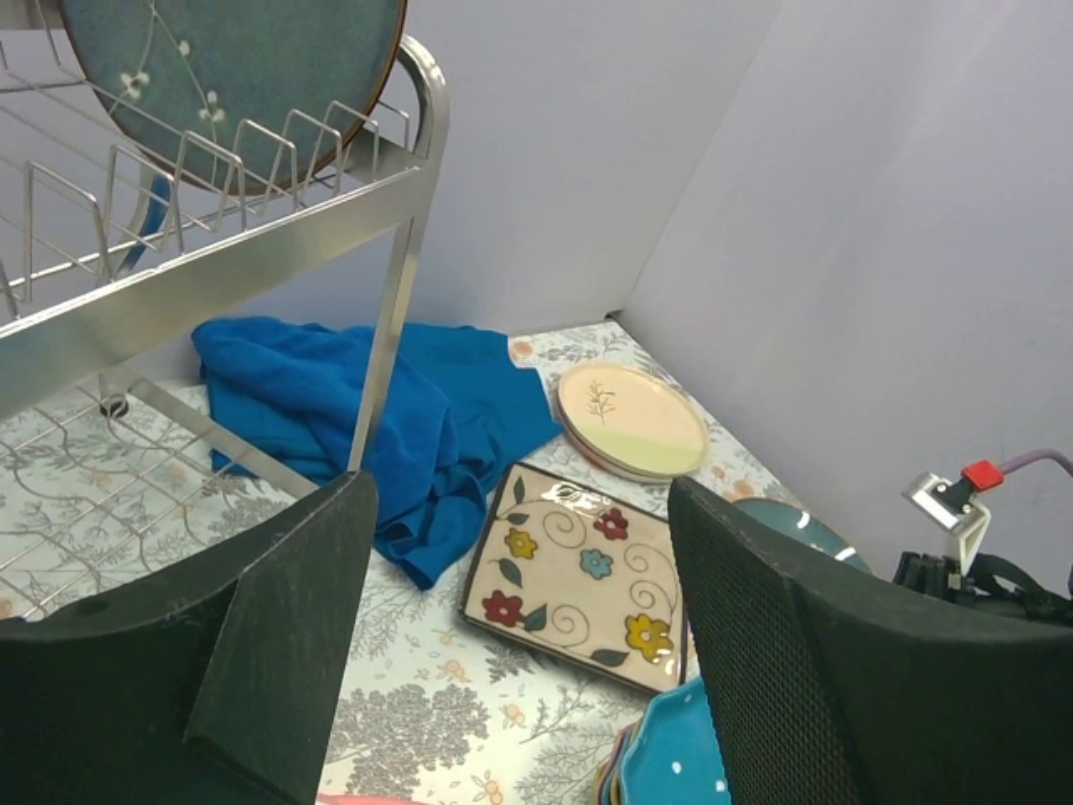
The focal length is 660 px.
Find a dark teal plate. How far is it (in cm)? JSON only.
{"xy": [810, 529], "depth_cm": 79.6}
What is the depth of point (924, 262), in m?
0.744
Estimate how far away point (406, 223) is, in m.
0.374
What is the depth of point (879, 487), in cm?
82.6
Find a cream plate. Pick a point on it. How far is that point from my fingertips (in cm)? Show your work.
Where the fingertips would meet: pixel (517, 488), depth ≈ 14.9 cm
Cream plate: pixel (627, 415), depth ≈ 84.8 cm
Ahead = object depth - fingertip depth = 84.8 - 14.9 = 69.9 cm
Right of the fingertips ≈ 13.6 cm
Down from the fingertips ≈ -1.0 cm
Distance = √(ahead² + right² + down²) = √(69.9² + 13.6² + (-1.0)²) = 71.2 cm
